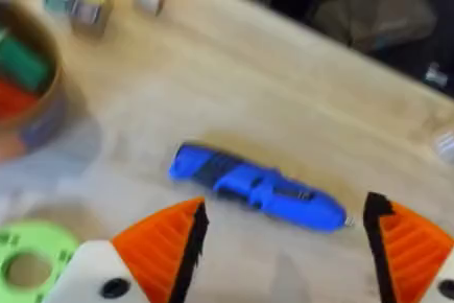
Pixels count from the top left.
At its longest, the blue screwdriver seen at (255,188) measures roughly 20.4 centimetres.
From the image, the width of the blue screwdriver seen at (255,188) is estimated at 4.7 centimetres.
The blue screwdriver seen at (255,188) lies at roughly 41.2 centimetres from the camera.
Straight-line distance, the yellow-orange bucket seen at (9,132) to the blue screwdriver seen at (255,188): 22.3 centimetres.
